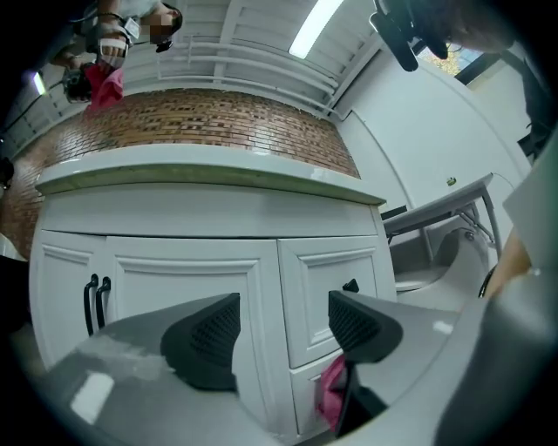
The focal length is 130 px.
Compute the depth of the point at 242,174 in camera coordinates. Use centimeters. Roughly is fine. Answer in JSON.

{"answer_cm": 19}

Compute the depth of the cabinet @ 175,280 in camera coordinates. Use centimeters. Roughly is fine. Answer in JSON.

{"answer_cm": 14}

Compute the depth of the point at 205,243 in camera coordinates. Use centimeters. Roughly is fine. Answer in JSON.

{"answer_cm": 17}

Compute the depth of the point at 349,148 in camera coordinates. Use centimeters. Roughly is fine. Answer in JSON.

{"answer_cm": 137}

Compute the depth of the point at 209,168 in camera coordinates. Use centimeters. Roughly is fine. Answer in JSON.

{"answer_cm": 17}

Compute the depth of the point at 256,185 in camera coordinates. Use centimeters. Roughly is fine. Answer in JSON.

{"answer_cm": 22}

